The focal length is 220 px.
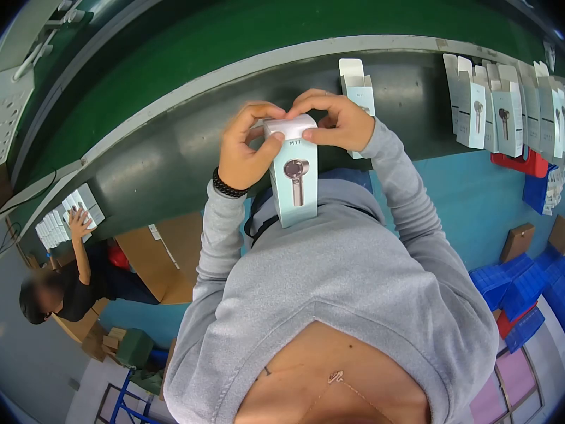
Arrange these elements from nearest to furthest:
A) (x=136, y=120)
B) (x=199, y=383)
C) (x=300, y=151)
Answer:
1. (x=199, y=383)
2. (x=300, y=151)
3. (x=136, y=120)

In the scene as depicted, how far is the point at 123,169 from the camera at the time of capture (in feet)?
1.789

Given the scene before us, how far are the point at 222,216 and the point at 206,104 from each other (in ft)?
1.073

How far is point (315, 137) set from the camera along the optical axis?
9.45 inches

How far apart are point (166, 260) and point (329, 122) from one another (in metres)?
1.457

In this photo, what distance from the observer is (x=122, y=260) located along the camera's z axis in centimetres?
115.1

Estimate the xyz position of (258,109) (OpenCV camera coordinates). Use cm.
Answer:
(-2.6, -11.4, 22.3)

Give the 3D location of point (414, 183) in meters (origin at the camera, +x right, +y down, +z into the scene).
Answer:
(0.193, -0.043, 0.273)

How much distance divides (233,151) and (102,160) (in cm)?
61.9

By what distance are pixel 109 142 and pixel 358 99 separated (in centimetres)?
70.7

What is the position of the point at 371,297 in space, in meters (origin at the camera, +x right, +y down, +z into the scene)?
(0.078, 0.074, 0.168)

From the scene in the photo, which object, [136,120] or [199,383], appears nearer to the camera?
[199,383]

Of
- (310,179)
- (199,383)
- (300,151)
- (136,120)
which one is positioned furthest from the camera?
(136,120)

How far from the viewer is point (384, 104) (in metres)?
0.444

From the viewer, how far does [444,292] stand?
0.532ft

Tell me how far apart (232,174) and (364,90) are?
337mm

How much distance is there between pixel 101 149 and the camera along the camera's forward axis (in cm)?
50.5

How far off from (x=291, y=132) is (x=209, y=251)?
0.215 metres

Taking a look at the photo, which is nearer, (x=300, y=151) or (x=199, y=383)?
(x=199, y=383)

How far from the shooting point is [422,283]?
168 mm

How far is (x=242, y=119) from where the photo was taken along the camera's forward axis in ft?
0.735

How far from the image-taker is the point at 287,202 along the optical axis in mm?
319
